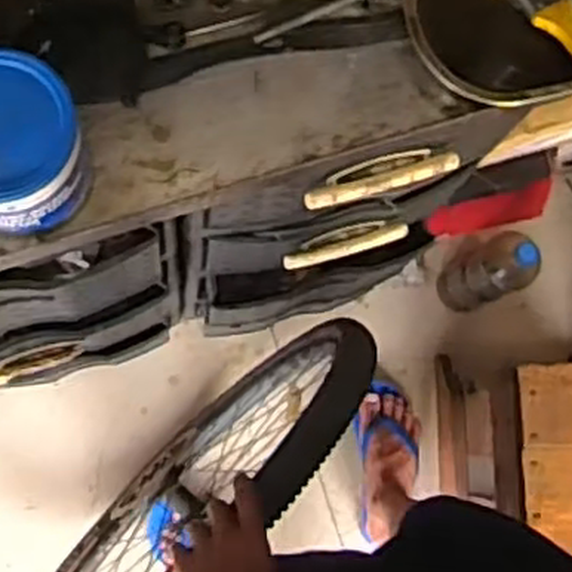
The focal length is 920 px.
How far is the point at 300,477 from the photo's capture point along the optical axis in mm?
894

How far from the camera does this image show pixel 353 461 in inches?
59.28

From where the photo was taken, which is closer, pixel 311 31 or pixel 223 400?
pixel 311 31

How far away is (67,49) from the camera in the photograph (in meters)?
0.715

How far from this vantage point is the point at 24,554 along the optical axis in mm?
1443

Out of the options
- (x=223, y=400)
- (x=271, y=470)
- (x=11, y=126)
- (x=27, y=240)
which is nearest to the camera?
(x=11, y=126)

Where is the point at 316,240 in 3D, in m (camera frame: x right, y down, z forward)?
(0.033, -0.049, 1.016)

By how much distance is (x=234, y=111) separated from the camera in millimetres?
700

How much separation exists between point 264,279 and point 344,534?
0.533 meters

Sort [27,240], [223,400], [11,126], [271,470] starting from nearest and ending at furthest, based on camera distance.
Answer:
[11,126], [27,240], [271,470], [223,400]

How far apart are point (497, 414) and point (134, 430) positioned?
0.616 metres

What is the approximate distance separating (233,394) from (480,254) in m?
0.428

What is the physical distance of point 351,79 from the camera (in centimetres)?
72.1

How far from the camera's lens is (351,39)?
71.6cm

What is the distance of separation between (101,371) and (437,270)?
1.942 ft

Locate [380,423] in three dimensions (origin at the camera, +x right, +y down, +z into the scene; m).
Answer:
(0.152, 0.223, 1.493)

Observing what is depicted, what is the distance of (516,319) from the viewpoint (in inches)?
61.65

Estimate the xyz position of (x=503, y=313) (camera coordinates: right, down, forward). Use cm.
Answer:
(36.3, 4.7, 156.4)

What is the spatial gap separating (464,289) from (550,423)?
382mm

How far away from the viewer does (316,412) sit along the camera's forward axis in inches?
37.57

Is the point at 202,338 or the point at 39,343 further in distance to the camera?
the point at 202,338

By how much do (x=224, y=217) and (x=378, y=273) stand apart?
1.230 feet

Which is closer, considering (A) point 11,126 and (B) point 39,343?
(A) point 11,126
